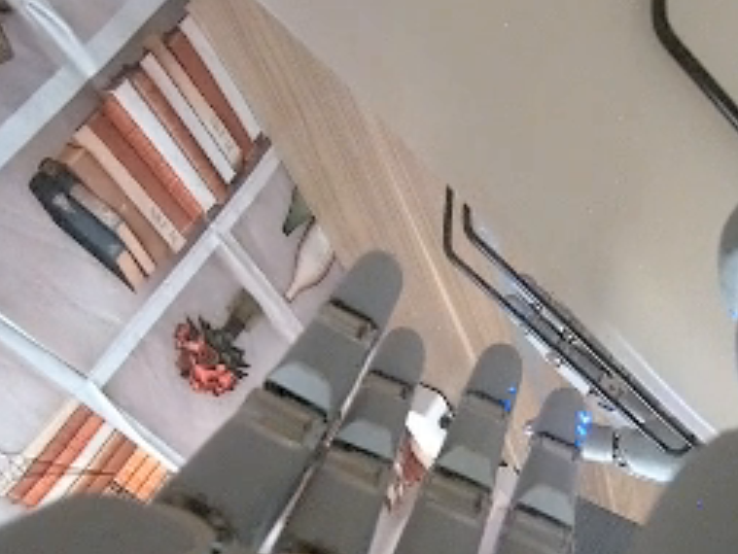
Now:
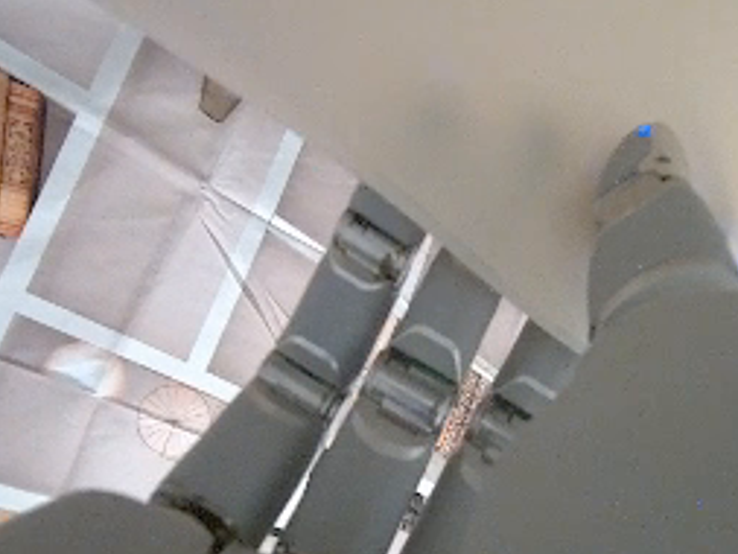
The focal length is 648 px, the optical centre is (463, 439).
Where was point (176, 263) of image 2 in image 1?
out of view
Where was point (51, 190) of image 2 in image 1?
out of view
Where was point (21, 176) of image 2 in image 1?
out of view
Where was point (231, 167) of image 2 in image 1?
out of view
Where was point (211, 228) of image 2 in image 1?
out of view
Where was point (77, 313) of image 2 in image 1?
out of view
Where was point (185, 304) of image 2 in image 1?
out of view
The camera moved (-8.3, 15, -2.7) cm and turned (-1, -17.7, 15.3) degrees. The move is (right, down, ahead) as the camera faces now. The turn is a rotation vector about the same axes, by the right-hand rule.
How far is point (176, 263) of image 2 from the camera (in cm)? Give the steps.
Same point in image 1: out of view, so can't triangulate
Depth ≈ 57.5 cm
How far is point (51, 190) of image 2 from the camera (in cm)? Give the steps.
Same point in image 1: out of view, so can't triangulate
Depth ≈ 51.2 cm
